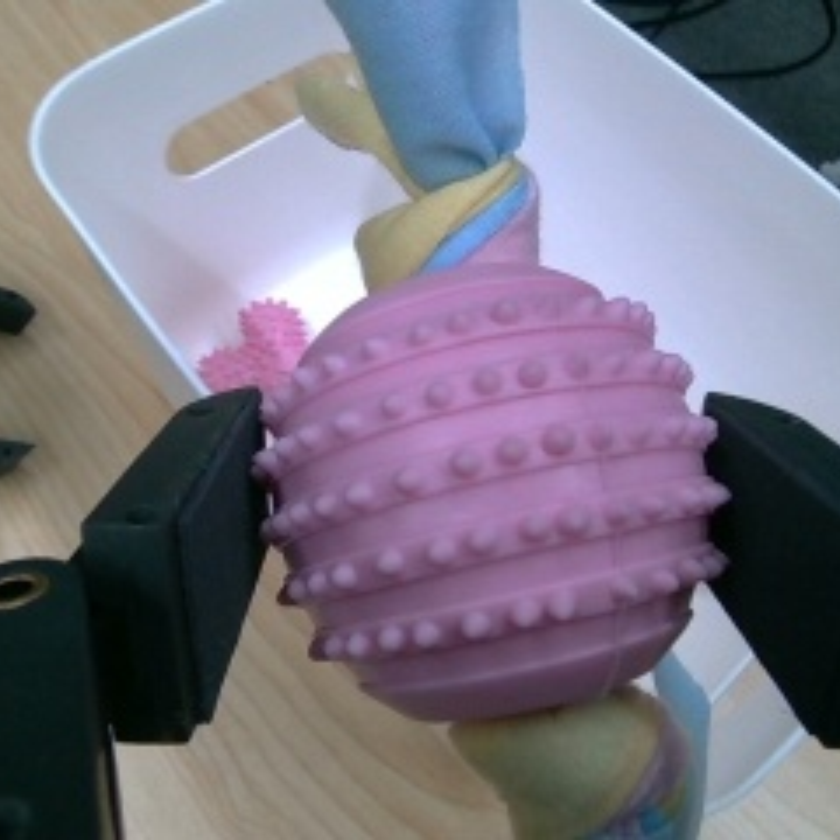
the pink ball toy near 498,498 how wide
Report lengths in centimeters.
~5.2 centimeters
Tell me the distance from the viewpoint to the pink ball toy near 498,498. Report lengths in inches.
~3.0 inches
